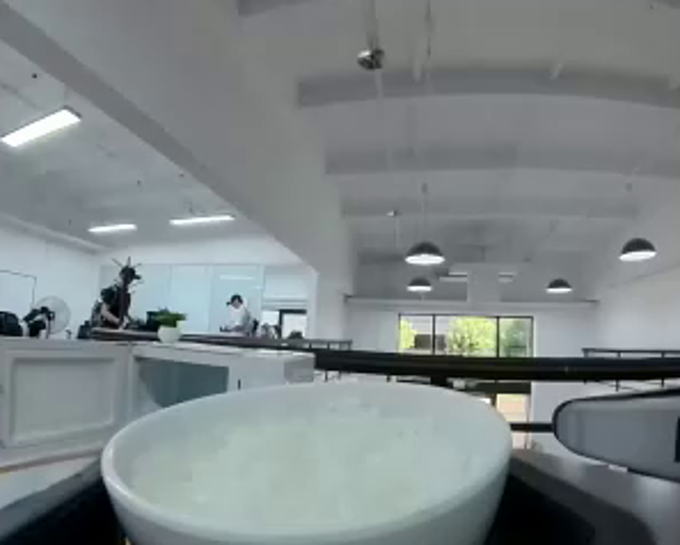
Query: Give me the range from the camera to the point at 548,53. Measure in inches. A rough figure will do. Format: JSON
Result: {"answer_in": 112}
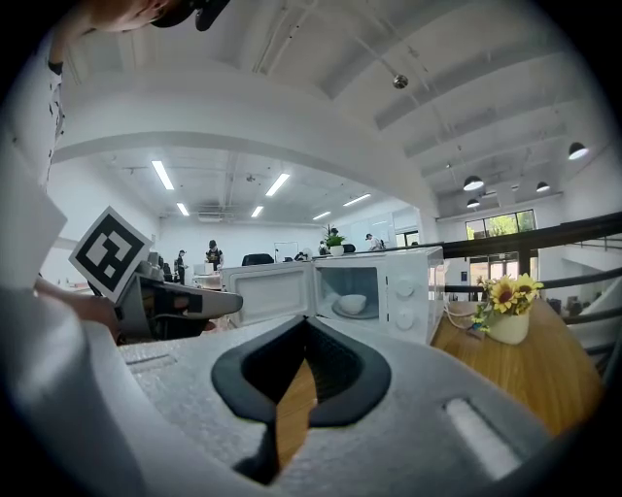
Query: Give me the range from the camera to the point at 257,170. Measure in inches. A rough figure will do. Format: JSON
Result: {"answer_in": 134}
